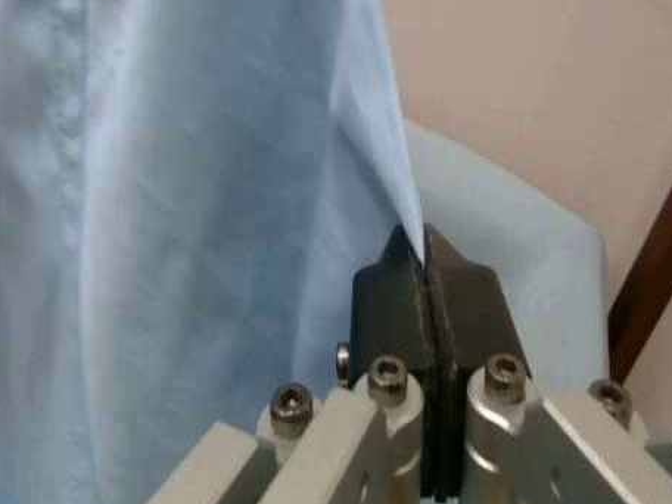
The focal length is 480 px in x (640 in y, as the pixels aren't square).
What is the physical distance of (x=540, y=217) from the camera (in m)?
0.570

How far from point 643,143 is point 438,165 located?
10.41 inches

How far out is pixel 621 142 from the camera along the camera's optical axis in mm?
590

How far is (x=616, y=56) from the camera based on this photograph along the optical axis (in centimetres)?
56.1

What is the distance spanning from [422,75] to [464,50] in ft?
0.199

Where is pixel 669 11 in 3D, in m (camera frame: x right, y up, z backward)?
(0.388, 0.210, -0.528)

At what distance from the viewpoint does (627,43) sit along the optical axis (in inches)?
21.76

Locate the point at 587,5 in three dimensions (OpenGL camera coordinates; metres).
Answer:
(0.303, 0.223, -0.555)

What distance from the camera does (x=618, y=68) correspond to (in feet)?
1.851

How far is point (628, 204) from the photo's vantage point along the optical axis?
0.611 m

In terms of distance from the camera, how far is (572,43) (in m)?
0.573

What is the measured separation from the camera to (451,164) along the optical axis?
1.971ft

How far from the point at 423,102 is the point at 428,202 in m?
0.139

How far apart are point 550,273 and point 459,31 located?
26.1cm

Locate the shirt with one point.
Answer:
(167,198)
